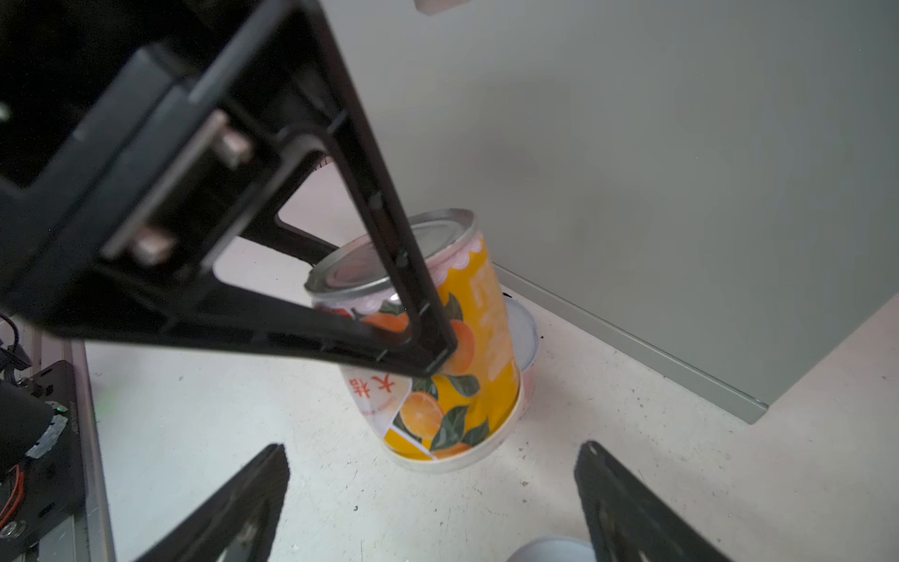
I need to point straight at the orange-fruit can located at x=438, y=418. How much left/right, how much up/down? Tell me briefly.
4mm right and 1mm up in the gripper's frame.
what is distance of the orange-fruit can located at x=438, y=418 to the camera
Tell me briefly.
Approximately 105mm.
